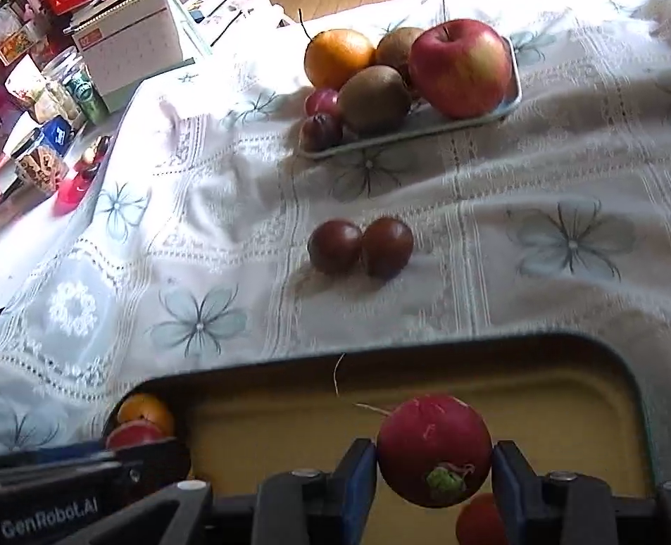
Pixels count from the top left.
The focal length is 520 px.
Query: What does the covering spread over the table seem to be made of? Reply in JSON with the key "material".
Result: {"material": "fabric"}
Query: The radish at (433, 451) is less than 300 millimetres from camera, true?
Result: Yes.
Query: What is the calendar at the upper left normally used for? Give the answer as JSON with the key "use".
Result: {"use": "keeping track of dates"}
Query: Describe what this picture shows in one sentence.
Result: A black gripper holds a red radish over a tray on a table with a floral cloth, with two small dark red round fruits in the middle and a plate of fruit including an apple and kiwis behind them.
